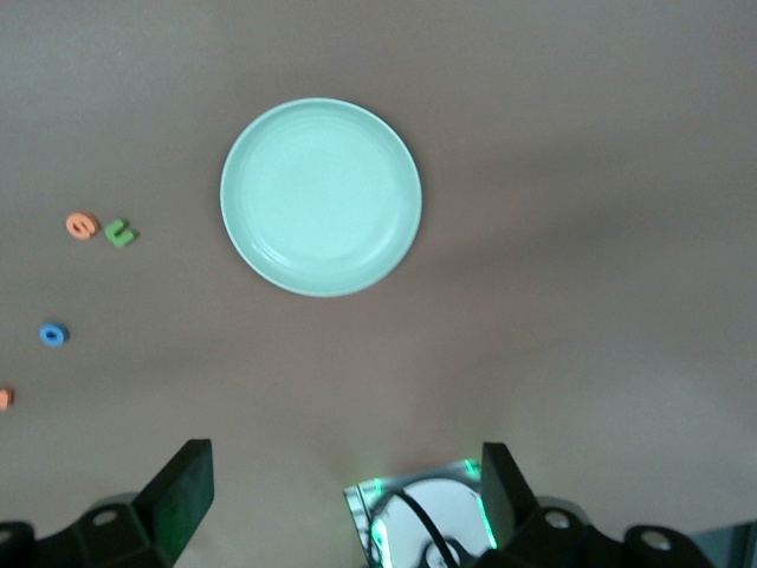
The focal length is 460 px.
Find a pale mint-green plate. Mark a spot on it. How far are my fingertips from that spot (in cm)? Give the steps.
Where the fingertips would meet: at (351, 452), depth ≈ 16.4 cm
Pale mint-green plate: at (322, 182), depth ≈ 46.7 cm
Ahead = object depth − fingertip depth = 46.7 − 16.4 = 30.3 cm
Right of the fingertips ≈ -4.9 cm
Down from the fingertips ≈ -16.5 cm
Distance = √(ahead² + right² + down²) = √(30.3² + (-4.9)² + (-16.5)²) = 34.8 cm
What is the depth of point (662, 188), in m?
0.505
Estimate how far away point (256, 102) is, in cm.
43.8
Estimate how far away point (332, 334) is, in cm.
54.4
